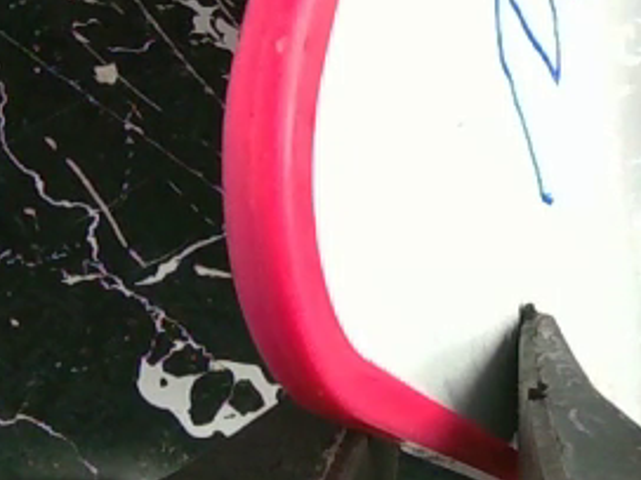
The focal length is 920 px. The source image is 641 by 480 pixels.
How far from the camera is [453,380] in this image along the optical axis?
0.361ft

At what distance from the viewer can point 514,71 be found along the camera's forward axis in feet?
0.435

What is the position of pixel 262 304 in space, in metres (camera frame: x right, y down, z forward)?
(-0.004, 0.005, 0.076)

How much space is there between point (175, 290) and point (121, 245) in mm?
19

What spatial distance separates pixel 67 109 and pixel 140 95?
2.1cm

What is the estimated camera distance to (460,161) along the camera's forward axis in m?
0.113

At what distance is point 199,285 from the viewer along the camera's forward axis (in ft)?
0.899

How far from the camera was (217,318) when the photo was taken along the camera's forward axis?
27.4 centimetres

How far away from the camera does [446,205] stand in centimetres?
10.8

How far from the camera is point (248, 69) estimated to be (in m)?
0.074

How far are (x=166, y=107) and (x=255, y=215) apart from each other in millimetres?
215

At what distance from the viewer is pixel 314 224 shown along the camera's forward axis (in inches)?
3.02

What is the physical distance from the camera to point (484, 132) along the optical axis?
0.121 m

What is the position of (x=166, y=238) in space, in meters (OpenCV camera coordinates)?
(-0.043, 0.000, 0.273)

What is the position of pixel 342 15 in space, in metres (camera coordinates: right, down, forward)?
(0.002, -0.020, 0.080)

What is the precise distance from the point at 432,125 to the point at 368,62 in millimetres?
19

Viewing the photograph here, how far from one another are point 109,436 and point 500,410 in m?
0.157
